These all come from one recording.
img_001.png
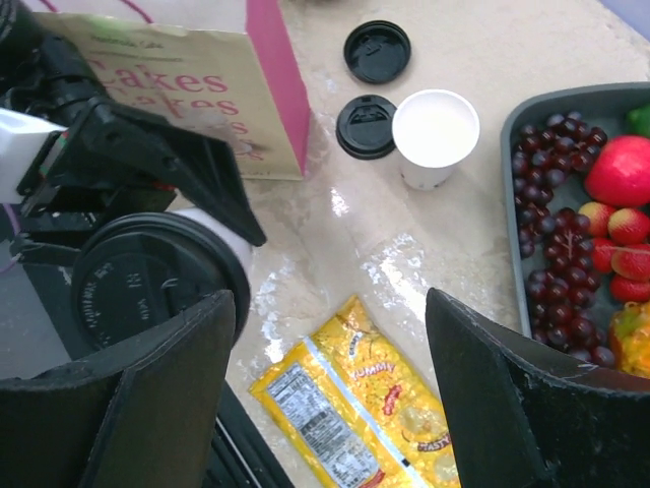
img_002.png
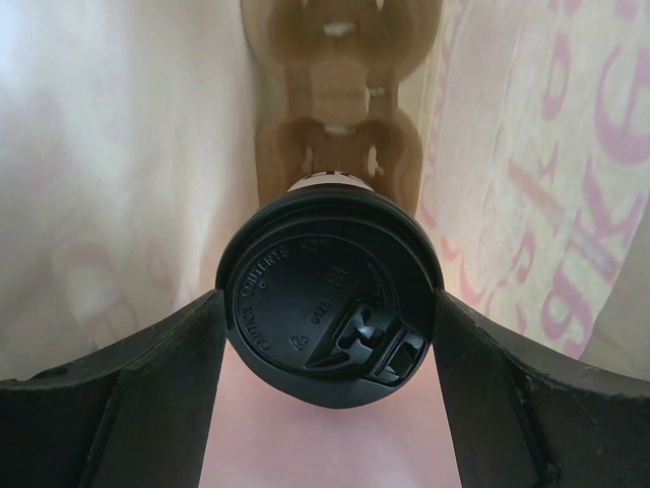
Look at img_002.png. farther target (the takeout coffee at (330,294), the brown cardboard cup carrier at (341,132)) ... the brown cardboard cup carrier
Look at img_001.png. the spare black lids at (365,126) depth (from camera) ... 20.7 in
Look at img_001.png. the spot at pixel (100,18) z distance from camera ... 11.1 in
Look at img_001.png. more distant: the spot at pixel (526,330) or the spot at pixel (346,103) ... the spot at pixel (346,103)
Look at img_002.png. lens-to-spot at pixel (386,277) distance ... 5.5 in
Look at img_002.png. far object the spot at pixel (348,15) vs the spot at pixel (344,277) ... the spot at pixel (348,15)
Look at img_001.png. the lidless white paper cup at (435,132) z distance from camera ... 16.3 in
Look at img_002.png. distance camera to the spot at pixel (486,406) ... 3.6 in
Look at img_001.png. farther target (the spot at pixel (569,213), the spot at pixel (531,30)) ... the spot at pixel (531,30)
